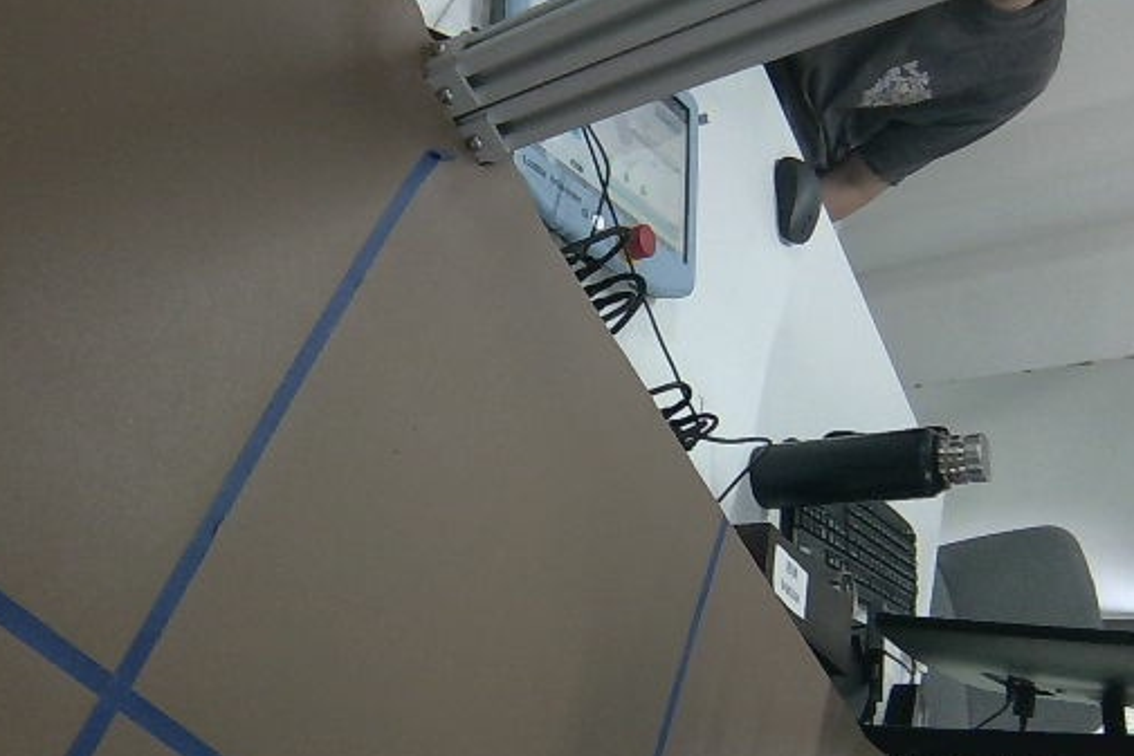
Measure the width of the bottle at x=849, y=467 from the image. 2.6 inches
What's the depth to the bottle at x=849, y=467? 41.9 inches
